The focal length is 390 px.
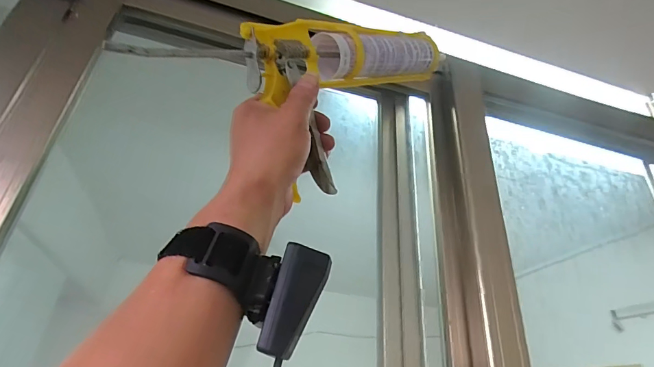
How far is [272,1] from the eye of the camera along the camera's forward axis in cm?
66.0

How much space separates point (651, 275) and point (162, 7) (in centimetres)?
269.5

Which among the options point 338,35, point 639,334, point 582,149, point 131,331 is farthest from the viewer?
point 639,334

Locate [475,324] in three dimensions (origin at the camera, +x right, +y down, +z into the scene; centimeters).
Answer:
(16.5, 15.6, 43.6)

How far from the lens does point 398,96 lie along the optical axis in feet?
2.05

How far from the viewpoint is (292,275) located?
0.816 ft

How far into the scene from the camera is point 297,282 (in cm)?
24.9

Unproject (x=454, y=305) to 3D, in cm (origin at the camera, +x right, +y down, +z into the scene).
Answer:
(14.6, 13.9, 45.0)

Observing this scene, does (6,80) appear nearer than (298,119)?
No

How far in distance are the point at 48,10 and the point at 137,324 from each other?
0.47 metres

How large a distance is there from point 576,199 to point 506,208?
13.4 centimetres

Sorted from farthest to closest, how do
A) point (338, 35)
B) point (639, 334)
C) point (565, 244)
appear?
1. point (639, 334)
2. point (565, 244)
3. point (338, 35)

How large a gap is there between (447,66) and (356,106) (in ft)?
0.50

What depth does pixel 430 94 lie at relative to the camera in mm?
612

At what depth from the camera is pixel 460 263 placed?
0.47 m

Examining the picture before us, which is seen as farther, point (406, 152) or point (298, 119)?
point (406, 152)

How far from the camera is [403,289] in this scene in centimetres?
46.8

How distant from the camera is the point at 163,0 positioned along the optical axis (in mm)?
559

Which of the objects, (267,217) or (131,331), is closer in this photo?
(131,331)

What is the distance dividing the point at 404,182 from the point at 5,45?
1.641ft

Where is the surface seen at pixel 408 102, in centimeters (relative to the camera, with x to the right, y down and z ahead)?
(12.8, -12.8, 61.9)

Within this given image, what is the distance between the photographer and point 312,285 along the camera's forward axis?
0.832 ft

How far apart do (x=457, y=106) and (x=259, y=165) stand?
384 millimetres
